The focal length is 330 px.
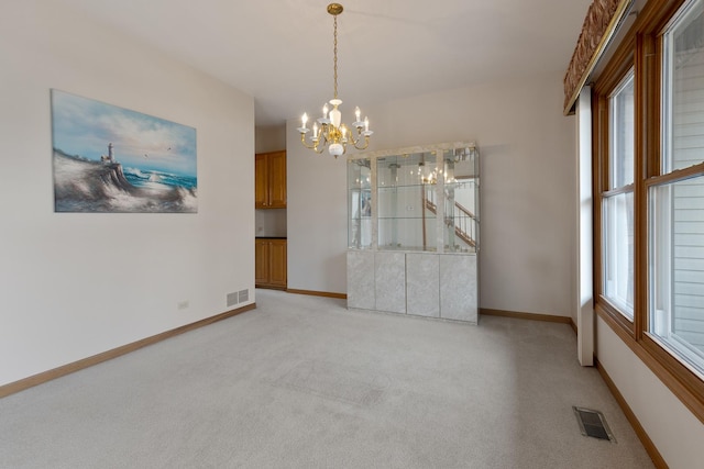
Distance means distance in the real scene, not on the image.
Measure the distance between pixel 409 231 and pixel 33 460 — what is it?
4.08 metres

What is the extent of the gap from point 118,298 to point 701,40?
454 centimetres

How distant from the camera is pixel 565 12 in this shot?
115 inches

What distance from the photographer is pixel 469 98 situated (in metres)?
4.63

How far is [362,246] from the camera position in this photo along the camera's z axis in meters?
4.96

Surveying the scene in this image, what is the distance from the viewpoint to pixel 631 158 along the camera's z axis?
8.04 ft

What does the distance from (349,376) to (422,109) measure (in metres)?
3.90

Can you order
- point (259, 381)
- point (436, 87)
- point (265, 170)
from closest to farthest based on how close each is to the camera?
point (259, 381), point (436, 87), point (265, 170)

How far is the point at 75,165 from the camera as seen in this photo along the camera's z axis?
9.53ft

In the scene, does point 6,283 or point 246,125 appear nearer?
point 6,283

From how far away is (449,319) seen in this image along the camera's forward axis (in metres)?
4.26

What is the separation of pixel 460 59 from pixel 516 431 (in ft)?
12.1

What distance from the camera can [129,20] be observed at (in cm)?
303

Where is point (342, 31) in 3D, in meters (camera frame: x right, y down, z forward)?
(-0.09, -1.97, 3.20)

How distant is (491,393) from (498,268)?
2385 millimetres

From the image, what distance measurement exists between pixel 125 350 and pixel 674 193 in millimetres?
4465

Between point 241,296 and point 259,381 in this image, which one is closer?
point 259,381

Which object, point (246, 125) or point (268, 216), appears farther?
point (268, 216)

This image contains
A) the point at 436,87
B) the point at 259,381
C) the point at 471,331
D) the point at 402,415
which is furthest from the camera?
the point at 436,87

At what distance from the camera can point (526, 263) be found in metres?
4.38

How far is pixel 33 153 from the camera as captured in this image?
2.65 m

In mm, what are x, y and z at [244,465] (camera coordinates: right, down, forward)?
(-564, 1215, 1739)

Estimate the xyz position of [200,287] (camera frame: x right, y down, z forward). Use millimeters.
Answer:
(-1889, 659, 4129)
